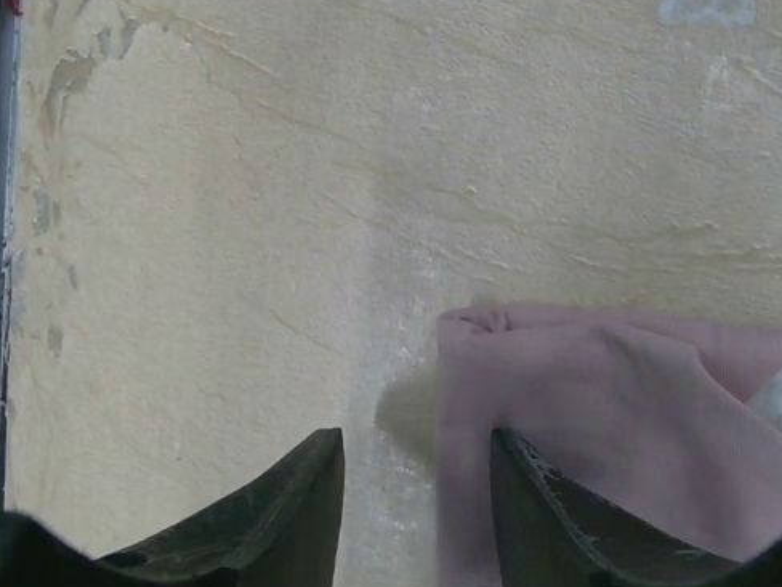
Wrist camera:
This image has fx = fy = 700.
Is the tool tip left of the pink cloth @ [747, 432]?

yes

